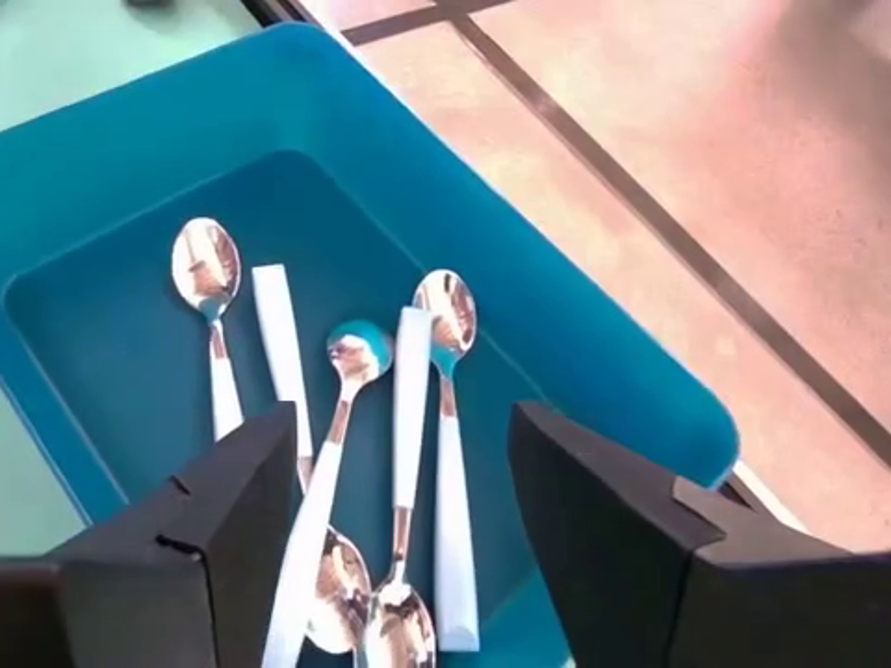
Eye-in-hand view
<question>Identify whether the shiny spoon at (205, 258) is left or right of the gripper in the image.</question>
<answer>Confirmed: left.</answer>
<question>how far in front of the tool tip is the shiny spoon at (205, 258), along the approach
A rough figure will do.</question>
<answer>About 17 cm.</answer>
